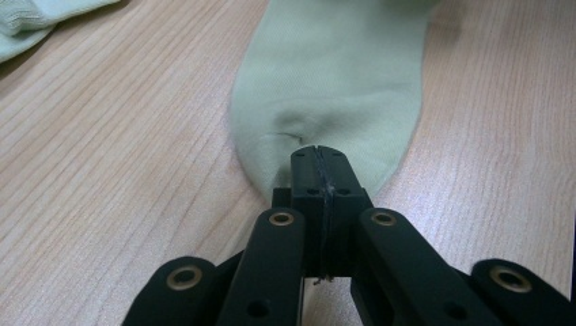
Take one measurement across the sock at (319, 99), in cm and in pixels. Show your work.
Physical size ≈ 8.3 cm
Opposite edges: (232, 99), (420, 99)
Apparent size = 420 - 232 = 188 px
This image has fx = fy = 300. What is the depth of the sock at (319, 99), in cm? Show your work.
Distance from the camera = focal length × physical size / apparent size = 300 × 8.3 / 188 = 13.2 cm
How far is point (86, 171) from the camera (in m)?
0.115
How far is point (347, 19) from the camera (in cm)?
15.1
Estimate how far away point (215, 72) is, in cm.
13.8
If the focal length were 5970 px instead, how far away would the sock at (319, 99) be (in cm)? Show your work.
Distance from the camera = focal length × physical size / apparent size = 5970 × 8.3 / 188 = 263.6 cm
